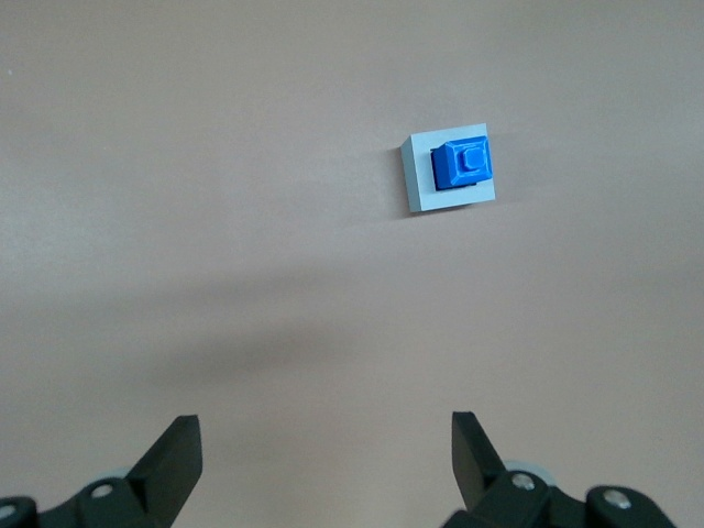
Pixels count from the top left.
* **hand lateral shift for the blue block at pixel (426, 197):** 90 millimeters right
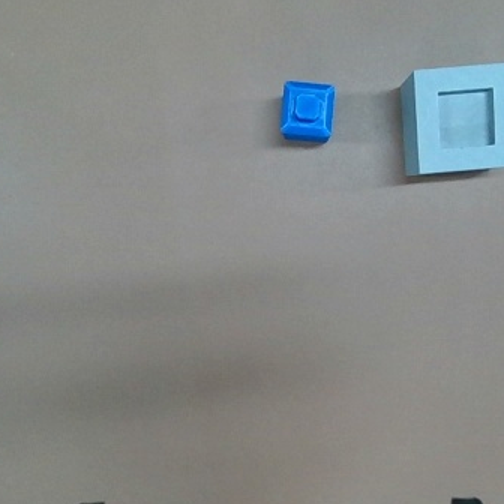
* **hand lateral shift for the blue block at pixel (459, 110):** 132 millimeters right
